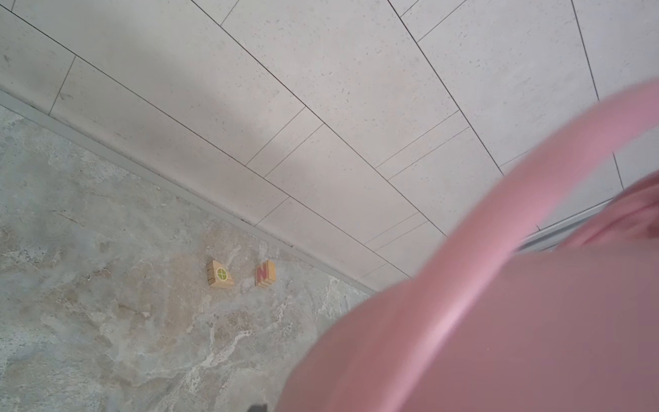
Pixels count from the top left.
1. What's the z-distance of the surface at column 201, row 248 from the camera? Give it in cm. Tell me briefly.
Looks like 42.9 cm.
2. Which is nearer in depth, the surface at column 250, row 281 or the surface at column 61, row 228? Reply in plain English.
The surface at column 61, row 228, by the look of it.
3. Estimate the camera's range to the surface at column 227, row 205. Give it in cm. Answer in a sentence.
The camera is 53.3 cm from the surface at column 227, row 205.
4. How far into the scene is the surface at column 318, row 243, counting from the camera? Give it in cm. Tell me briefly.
66.9 cm from the camera.
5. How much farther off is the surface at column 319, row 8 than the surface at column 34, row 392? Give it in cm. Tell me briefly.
Looks like 14.8 cm.
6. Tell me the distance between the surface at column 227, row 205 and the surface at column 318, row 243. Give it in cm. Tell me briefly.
Just about 21.0 cm.
